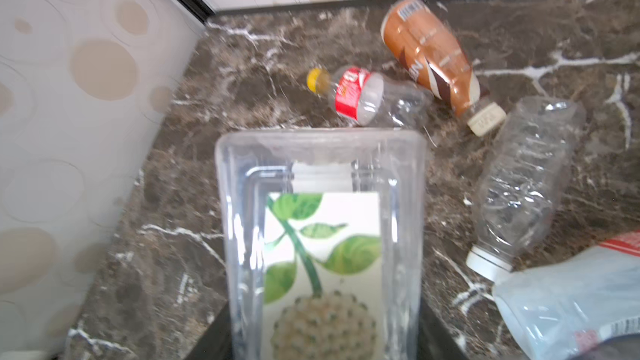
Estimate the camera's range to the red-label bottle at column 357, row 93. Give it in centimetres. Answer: Somewhere near 28.3 cm.
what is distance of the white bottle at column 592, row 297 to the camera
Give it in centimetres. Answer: The camera is 16.4 cm from the white bottle at column 592, row 297.
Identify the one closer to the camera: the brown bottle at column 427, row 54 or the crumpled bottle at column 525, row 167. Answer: Closer: the crumpled bottle
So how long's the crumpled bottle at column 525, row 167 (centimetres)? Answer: About 15.4 cm, I think.
